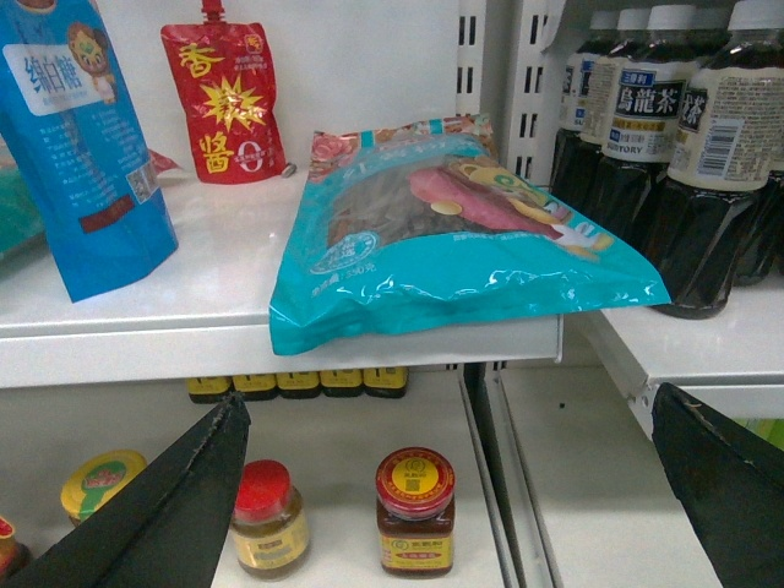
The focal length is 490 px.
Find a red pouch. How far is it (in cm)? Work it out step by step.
Pixel: (218, 60)
Edge pixels: (182, 103), (273, 79)
Size in the image = √((273 − 182)² + (103 − 79)²) = 94 px
Actual size ≈ 9.3 cm
Depth = focal length × actual size ÷ size in the image = 490 × 9.3 ÷ 94 = 48.5 cm
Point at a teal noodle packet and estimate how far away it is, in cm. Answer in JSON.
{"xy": [418, 235], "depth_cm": 28.0}
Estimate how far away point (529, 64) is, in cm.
54.0
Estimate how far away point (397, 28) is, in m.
0.52
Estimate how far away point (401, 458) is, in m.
0.46
